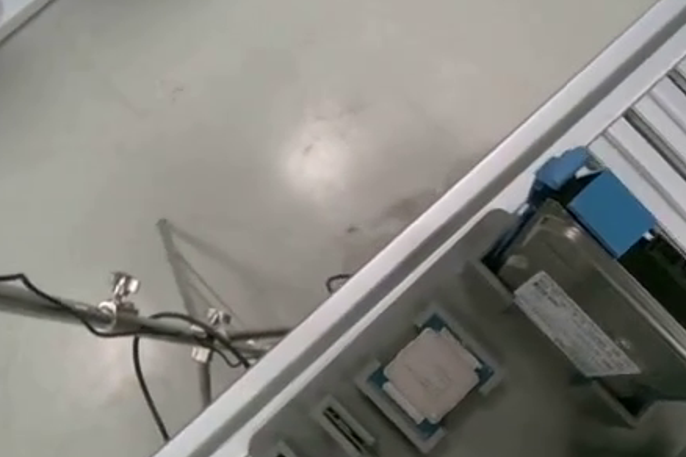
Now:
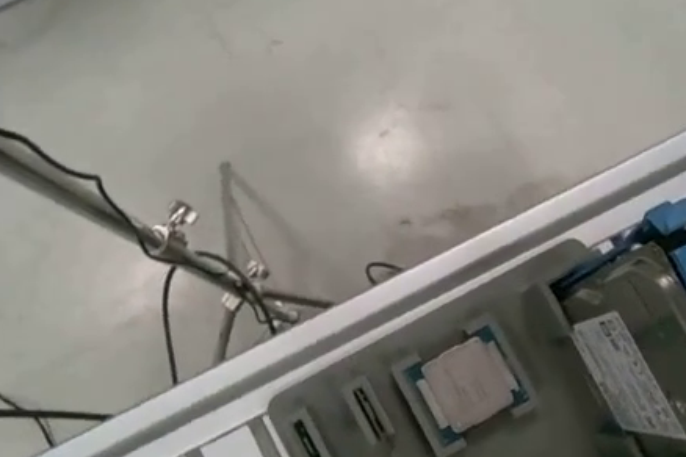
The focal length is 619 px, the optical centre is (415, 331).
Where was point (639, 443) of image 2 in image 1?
[606, 386]
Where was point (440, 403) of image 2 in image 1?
[410, 400]
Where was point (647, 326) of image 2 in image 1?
[571, 277]
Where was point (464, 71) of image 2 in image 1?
[369, 68]
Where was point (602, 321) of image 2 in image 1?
[535, 282]
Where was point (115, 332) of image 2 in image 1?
[100, 413]
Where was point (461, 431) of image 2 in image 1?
[437, 421]
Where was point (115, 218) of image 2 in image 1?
[54, 308]
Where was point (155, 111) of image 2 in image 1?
[79, 188]
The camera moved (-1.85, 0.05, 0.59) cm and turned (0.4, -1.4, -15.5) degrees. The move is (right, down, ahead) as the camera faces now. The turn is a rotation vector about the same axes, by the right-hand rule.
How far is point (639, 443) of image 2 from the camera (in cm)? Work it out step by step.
In image 1: (606, 386)
Lens distortion: small
Corrected for the turn = (606, 386) rotated by (-0.4, 1.4, 15.5) degrees = (600, 442)
Parallax in x = 600 - 639 = -39 px
Pixels from centre = 600 - 415 = 185 px
Depth = (focal length * move right - pixels from centre * move ahead) / parallax = (619 * (-1.85) - 185 * 0.59) / (-39) = (-1145.15 - 109.15) / (-39) = -1254.3 / (-39) = 32.2 cm
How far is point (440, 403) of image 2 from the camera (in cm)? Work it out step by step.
In image 1: (410, 400)
Lens distortion: small
Corrected for the turn = (410, 400) rotated by (-0.4, 1.4, 15.5) degrees = (406, 402)
Parallax in x = 406 - 440 = -34 px
Pixels from centre = 406 - 415 = -9 px
Depth = (focal length * move right - pixels from centre * move ahead) / parallax = (619 * (-1.85) - (-9) * 0.59) / (-34) = (-1145.15 - (-5.31)) / (-34) = -1139.84 / (-34) = 33.5 cm
